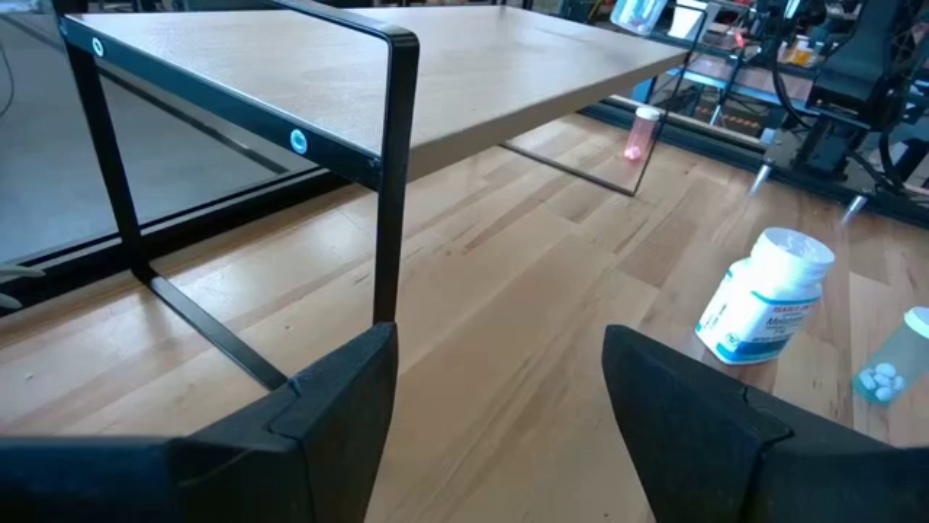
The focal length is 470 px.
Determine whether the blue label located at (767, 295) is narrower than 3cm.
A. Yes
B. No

B

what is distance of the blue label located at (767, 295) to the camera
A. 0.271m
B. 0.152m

A

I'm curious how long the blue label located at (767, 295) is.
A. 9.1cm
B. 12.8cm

A

